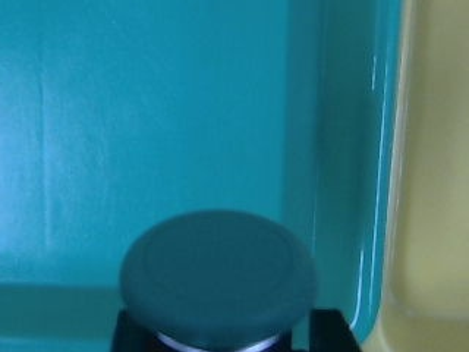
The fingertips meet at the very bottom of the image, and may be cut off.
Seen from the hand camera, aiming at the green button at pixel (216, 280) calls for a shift up.
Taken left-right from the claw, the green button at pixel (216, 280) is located 0.004m to the left.
